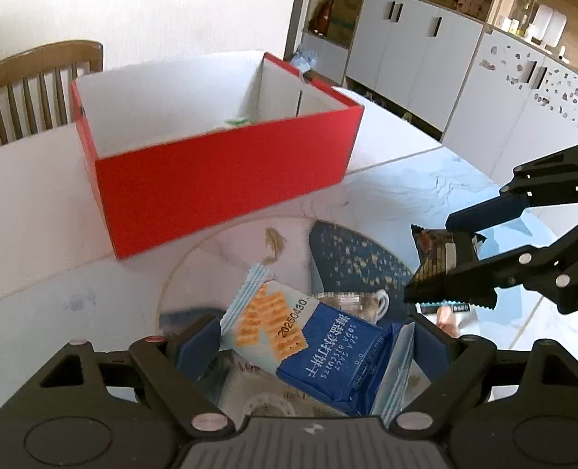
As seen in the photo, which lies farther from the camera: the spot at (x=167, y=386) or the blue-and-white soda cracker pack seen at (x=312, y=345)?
blue-and-white soda cracker pack seen at (x=312, y=345)

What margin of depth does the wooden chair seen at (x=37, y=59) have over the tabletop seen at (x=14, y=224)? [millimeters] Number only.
420

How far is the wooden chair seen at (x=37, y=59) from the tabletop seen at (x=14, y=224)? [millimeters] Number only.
780

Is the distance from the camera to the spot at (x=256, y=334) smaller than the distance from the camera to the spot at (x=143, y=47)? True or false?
True.

